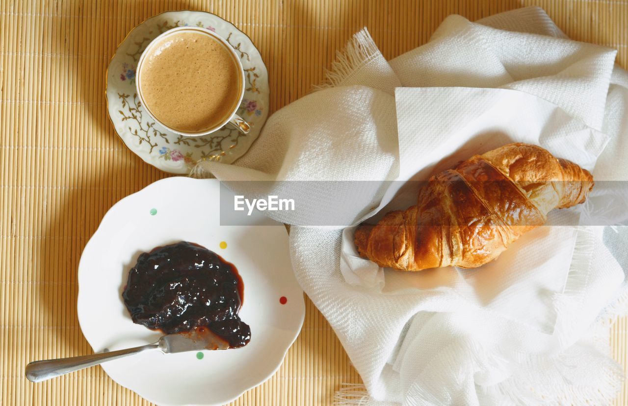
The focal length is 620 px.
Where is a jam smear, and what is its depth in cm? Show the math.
Pixel: (186, 293)
Endpoints: (129, 273), (248, 325)
Size in the image = √((248 − 129)² + (325 − 273)²) = 130 px
True size ≈ 9.5 cm
Distance = focal length × true size / size in the image = 620 × 9.5 / 130 = 45.3 cm
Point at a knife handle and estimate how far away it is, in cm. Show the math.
Pixel: (77, 362)
Endpoints: (26, 374), (157, 345)
Size in the image = √((157 − 26)² + (374 − 345)²) = 134 px
True size ≈ 9.6 cm
Distance = focal length × true size / size in the image = 620 × 9.6 / 134 = 44.4 cm
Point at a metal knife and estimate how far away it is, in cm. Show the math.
Pixel: (101, 358)
Endpoints: (26, 372), (227, 342)
Size in the image = √((227 − 26)² + (372 − 342)²) = 203 px
True size ≈ 14.7 cm
Distance = focal length × true size / size in the image = 620 × 14.7 / 203 = 44.9 cm
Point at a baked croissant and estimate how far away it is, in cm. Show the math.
Pixel: (475, 210)
Endpoints: (360, 255), (579, 166)
Size in the image = √((579 − 360)² + (255 − 166)²) = 236 px
True size ≈ 15.9 cm
Distance = focal length × true size / size in the image = 620 × 15.9 / 236 = 41.8 cm
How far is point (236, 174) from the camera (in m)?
0.446
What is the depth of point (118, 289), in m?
0.460
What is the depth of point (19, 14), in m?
0.472
